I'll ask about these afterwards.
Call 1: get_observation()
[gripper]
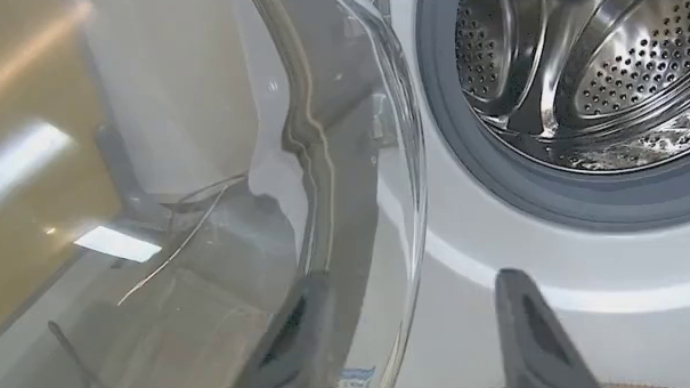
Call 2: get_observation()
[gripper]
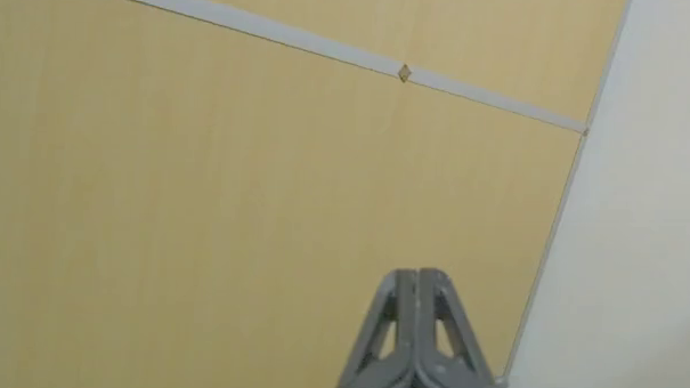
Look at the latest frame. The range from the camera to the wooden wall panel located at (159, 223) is 0.570 m.
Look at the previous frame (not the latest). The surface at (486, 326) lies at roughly 0.535 m from the camera.
